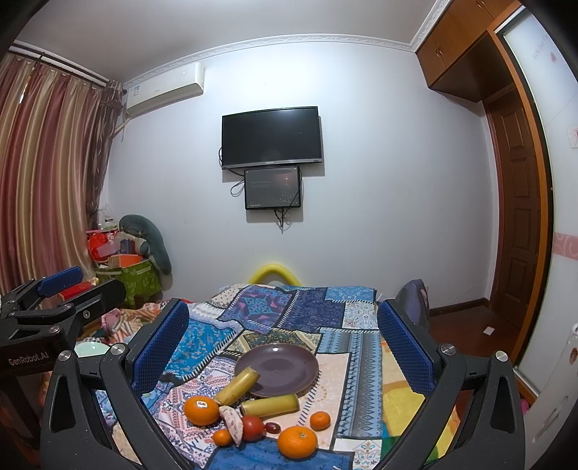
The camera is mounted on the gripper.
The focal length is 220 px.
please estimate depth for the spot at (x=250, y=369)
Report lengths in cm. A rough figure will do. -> 40 centimeters
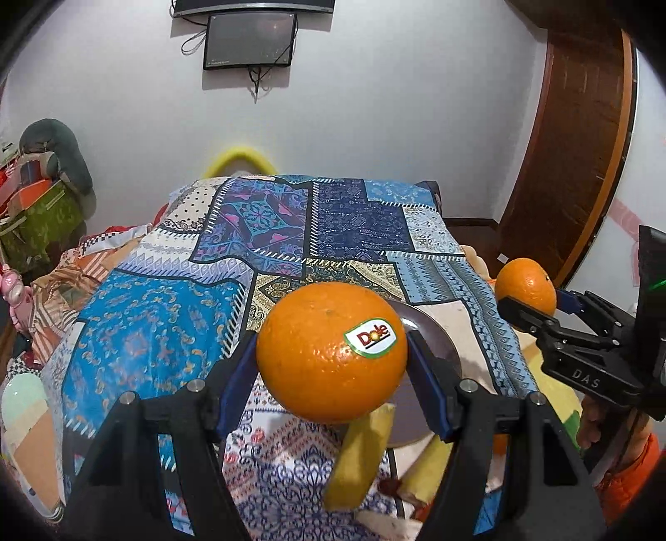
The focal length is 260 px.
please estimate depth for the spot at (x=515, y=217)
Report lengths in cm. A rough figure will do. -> 175 centimeters
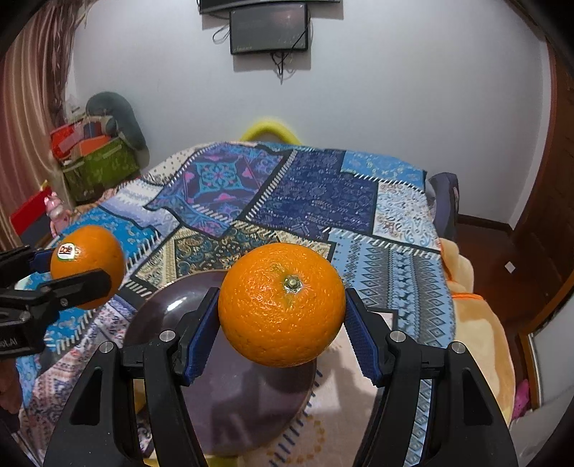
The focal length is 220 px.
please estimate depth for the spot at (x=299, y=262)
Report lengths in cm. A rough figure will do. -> 10 centimeters
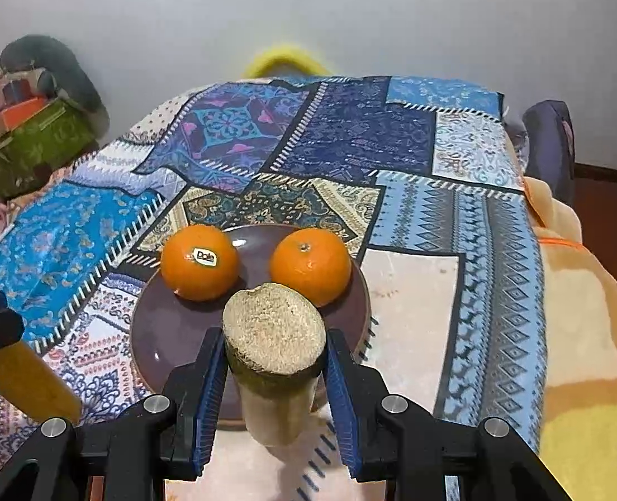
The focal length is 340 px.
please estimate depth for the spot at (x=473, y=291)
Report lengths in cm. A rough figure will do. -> 27 centimeters
